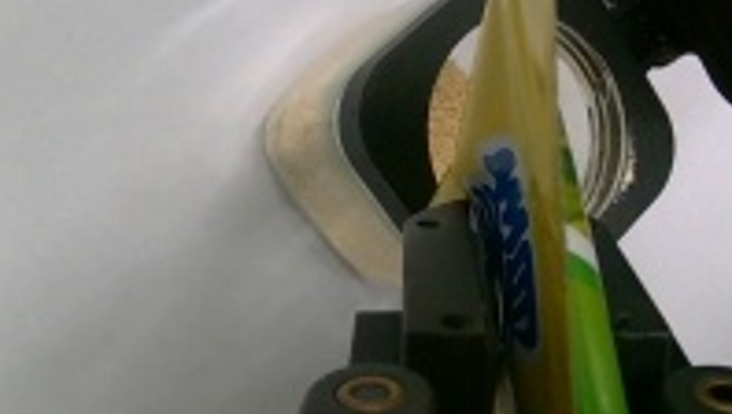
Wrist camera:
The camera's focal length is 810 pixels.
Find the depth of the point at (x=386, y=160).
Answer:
176 mm
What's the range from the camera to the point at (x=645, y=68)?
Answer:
202 mm
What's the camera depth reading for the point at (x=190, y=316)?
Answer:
241 mm
